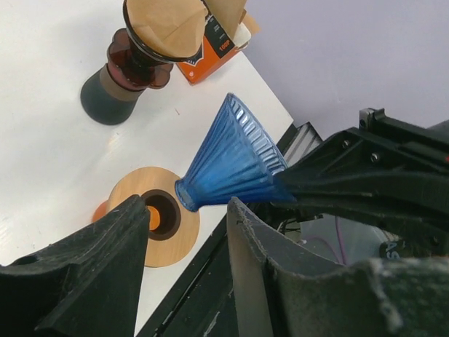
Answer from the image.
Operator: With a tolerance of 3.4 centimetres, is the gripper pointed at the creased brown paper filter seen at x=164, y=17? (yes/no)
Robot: No
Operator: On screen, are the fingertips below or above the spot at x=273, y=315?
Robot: Above
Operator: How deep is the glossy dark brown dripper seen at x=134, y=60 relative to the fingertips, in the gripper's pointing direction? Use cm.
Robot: 29.2 centimetres
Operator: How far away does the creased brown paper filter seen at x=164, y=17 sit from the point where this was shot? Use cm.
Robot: 37.1 centimetres
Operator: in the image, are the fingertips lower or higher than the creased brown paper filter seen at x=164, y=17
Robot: Lower
